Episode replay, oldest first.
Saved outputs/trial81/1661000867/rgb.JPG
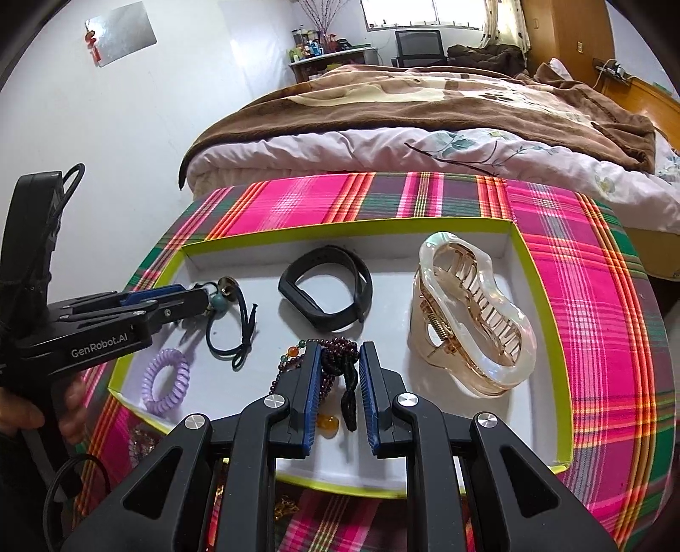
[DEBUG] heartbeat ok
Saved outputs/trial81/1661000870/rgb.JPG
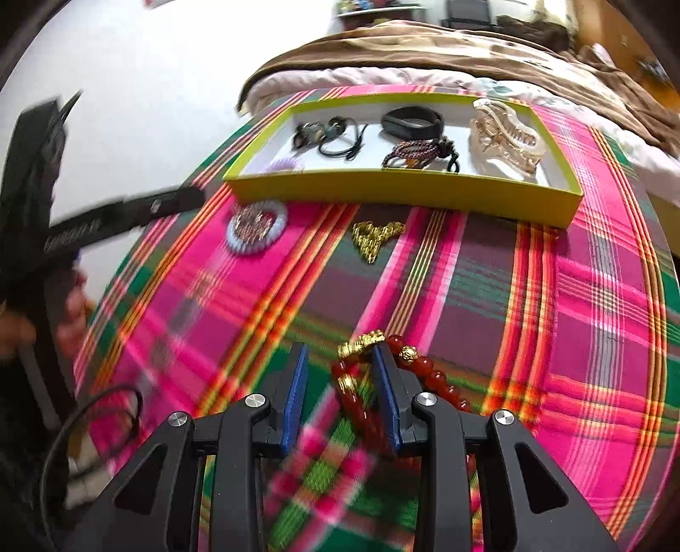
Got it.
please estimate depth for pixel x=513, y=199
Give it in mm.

132 millimetres.

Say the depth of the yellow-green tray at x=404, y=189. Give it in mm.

159 millimetres.

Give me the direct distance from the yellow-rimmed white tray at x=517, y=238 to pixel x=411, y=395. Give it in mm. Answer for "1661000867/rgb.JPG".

125 millimetres.

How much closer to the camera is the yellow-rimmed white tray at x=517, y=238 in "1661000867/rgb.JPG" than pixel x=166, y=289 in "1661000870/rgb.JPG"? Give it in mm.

60 millimetres.

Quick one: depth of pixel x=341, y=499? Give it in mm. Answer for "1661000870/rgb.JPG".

94 millimetres.

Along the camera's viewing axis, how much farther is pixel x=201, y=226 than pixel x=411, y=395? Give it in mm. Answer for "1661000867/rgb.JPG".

221 millimetres.

